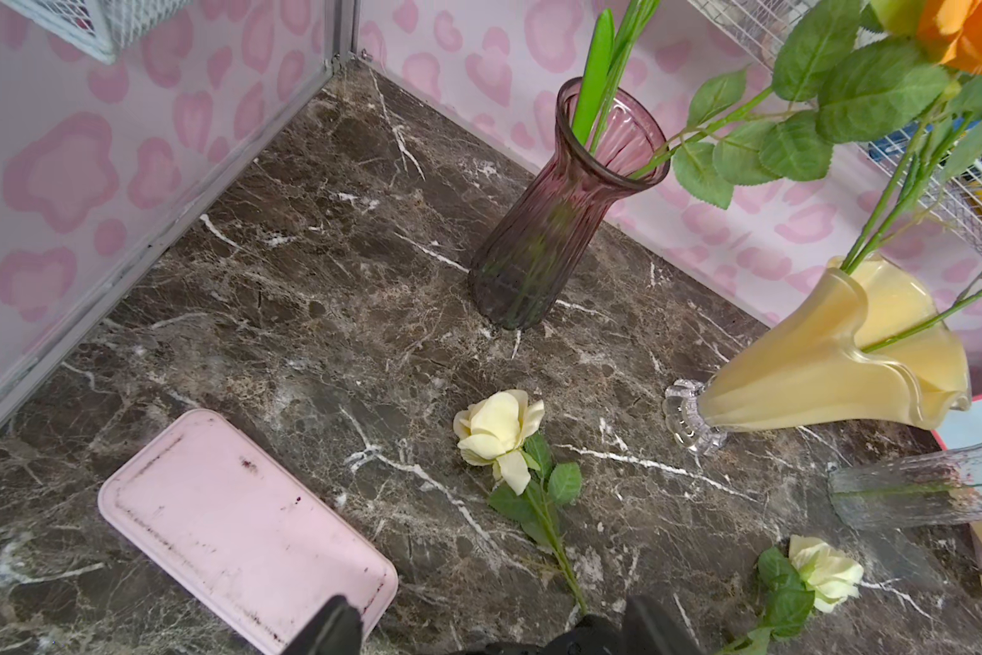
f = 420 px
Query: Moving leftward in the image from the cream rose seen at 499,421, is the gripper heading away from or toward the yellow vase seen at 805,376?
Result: Away from.
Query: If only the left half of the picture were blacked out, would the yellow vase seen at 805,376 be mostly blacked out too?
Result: No.
